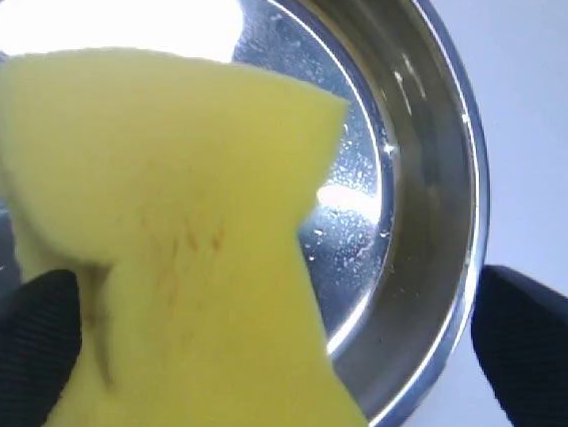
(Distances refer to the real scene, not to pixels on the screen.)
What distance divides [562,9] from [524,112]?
0.226 feet

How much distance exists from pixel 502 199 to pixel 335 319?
0.343 ft

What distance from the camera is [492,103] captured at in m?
0.245

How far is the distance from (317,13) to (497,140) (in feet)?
0.354

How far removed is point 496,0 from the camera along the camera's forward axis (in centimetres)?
25.3

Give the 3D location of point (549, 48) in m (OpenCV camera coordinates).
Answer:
(0.140, -0.087, 0.262)

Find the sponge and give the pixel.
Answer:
(186, 245)

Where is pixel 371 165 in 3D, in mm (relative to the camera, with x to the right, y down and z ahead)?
(38, -21, 216)

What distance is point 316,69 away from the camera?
0.213 metres

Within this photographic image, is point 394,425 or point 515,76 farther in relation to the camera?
point 515,76

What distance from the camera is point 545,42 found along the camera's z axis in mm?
261

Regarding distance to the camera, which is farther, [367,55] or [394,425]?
[367,55]

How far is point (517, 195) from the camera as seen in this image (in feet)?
0.801

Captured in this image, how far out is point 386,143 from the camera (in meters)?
0.219

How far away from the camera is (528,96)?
253 millimetres

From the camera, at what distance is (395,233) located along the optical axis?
0.215m

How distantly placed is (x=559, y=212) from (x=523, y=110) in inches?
2.13
